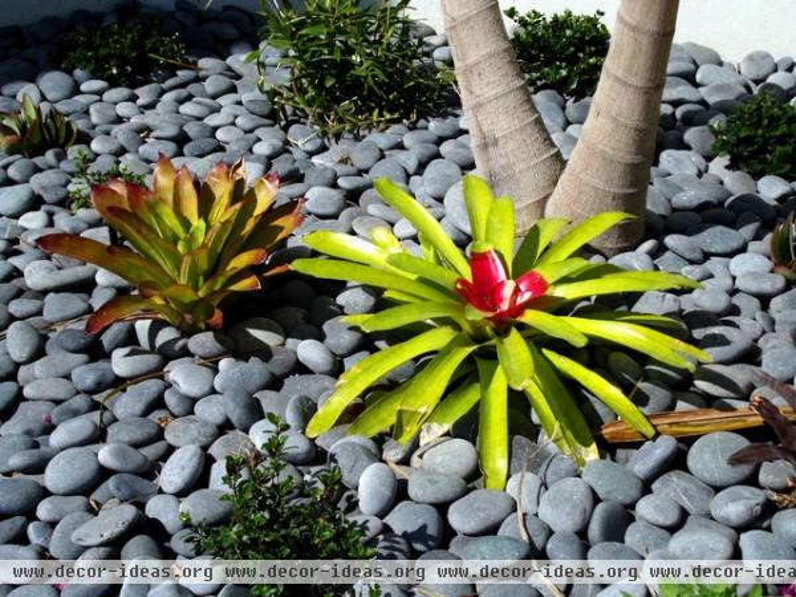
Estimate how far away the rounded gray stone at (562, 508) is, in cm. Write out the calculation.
Opposite edges: (538, 505), (594, 505)
True span ≈ 14.4 cm
Span in the image = 594 - 538 = 56 px
Focal length ≈ 1020 px
Depth = focal length · true span / span in the image = 1020 · 14.4 / 56 = 262.3 cm
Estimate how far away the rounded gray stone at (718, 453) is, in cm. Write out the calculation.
Opposite edges: (687, 466), (755, 467)
True span ≈ 18.5 cm
Span in the image = √((755 - 687)² + (467 - 466)²) = 68 px
Depth = focal length · true span / span in the image = 1020 · 18.5 / 68 = 277.5 cm
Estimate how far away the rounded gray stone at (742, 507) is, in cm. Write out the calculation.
Opposite edges: (710, 502), (768, 502)
True span ≈ 15.0 cm
Span in the image = 768 - 710 = 58 px
Depth = focal length · true span / span in the image = 1020 · 15.0 / 58 = 263.8 cm
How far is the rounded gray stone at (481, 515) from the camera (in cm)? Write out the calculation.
Opposite edges: (450, 526), (510, 496)
True span ≈ 17.4 cm
Span in the image = √((510 - 450)² + (526 - 496)²) = 67 px
Depth = focal length · true span / span in the image = 1020 · 17.4 / 67 = 264.9 cm
